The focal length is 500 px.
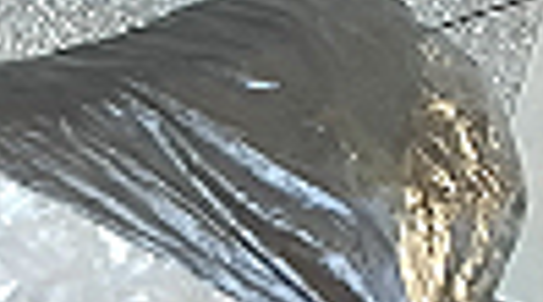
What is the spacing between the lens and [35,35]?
80.2 cm

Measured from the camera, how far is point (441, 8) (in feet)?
3.331

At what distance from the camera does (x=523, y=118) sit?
1.039m

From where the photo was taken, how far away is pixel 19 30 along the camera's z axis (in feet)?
2.612

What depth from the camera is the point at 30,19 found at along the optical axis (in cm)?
80.3

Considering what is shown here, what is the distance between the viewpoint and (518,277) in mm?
985
